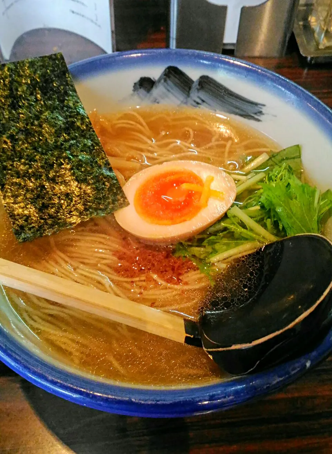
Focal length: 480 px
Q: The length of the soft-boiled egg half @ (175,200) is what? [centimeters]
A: 5.5 cm.
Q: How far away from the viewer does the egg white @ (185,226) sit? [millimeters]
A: 205 mm.
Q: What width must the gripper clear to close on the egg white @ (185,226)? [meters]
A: 0.035 m.
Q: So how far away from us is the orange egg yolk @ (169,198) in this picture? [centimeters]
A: 21.7 cm.
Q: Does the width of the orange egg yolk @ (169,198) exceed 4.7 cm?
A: No.
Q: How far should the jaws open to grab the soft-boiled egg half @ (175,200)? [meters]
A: 0.036 m.
